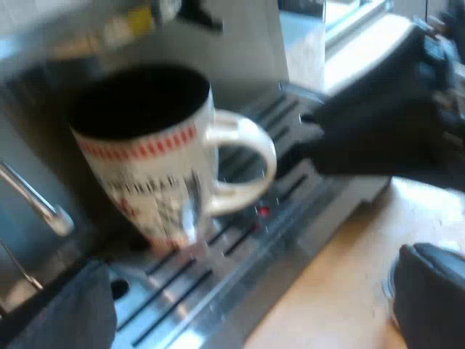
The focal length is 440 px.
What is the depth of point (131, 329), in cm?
26.0
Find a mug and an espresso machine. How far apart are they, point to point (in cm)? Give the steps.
Mug: at (156, 163), depth ≈ 23.4 cm
Espresso machine: at (247, 43), depth ≈ 38.5 cm
Gap in the image plane ≈ 12.3 cm
Depth gap = 38.5 - 23.4 = 15.1 cm
Straight-line distance = sqrt(gap in the image plane^2 + depth gap^2) = sqrt(12.3^2 + 15.1^2) = 19.5 cm
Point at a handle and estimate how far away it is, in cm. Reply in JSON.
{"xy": [251, 163], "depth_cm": 35.7}
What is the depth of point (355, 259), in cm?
34.6
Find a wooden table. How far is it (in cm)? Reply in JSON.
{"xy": [341, 290], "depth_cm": 32.8}
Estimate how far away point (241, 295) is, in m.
0.275
